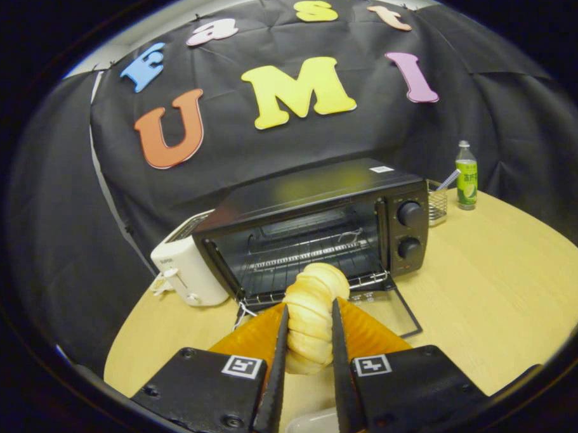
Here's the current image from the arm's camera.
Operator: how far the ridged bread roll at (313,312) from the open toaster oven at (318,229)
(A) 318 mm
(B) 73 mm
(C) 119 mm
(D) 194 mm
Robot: (A)
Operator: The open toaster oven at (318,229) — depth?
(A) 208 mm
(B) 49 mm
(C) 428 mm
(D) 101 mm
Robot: (C)
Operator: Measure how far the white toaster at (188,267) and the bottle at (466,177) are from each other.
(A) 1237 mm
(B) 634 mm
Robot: (B)
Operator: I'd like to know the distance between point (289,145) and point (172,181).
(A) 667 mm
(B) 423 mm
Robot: (B)
